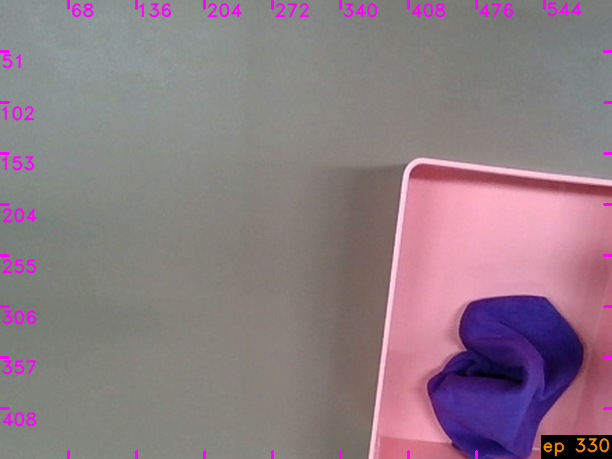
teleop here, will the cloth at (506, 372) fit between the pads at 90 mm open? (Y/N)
N
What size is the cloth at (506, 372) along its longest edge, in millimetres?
I make the cloth at (506, 372) about 188 mm.
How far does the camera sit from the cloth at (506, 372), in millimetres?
It's roughly 546 mm from the lens.
